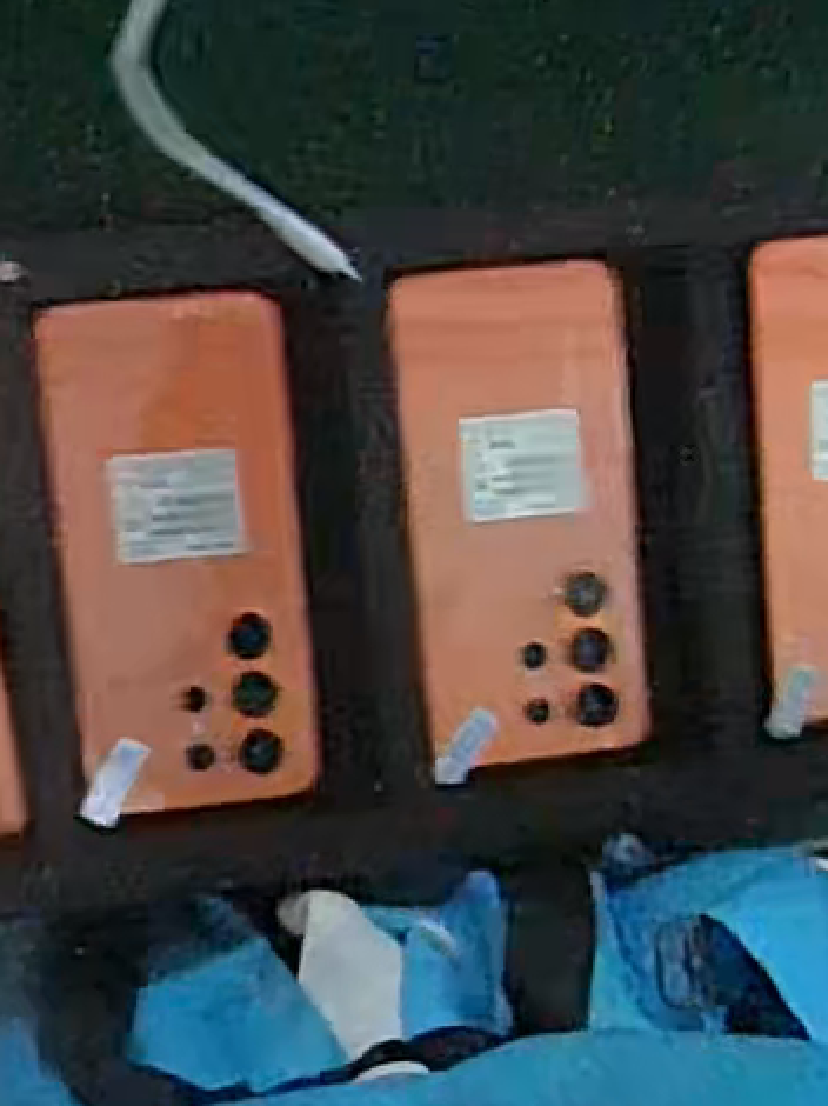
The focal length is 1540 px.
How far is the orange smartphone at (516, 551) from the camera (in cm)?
52.5
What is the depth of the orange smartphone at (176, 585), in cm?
50.7
